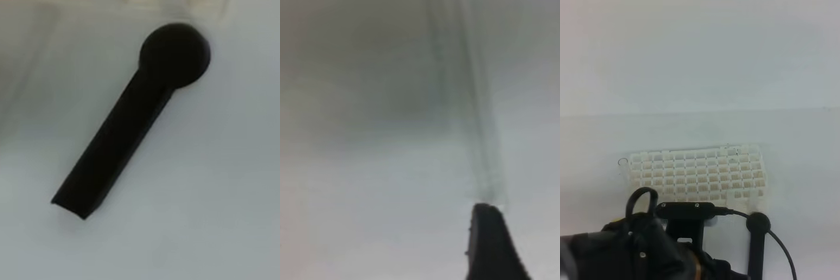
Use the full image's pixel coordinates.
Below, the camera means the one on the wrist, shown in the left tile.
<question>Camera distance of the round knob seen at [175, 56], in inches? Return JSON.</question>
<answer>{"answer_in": 17}</answer>
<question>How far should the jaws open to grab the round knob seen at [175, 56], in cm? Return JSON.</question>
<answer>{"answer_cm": 4}</answer>
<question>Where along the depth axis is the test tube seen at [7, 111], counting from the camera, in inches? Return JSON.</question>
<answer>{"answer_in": 18}</answer>
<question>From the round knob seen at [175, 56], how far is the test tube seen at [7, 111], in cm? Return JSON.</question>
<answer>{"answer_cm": 11}</answer>
